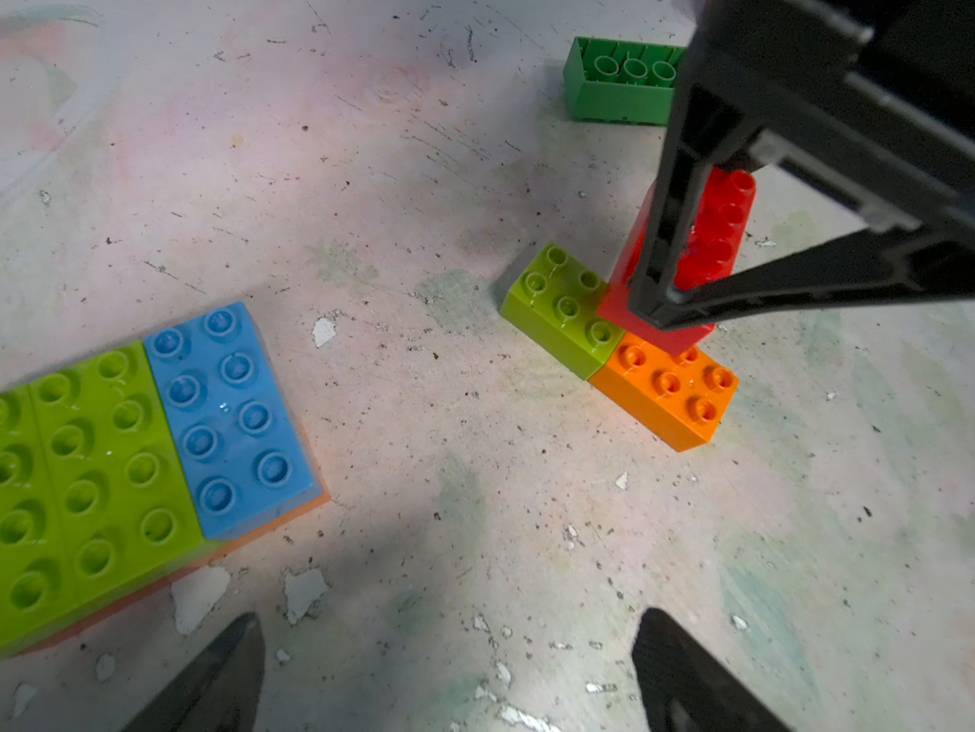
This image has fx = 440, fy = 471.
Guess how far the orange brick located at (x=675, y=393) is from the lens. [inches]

6.7 inches or so.

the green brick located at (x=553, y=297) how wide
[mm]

Just about 46 millimeters.

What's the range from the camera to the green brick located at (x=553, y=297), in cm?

Close to 17.8 centimeters.

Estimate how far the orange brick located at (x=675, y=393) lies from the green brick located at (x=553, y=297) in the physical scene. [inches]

2.3 inches

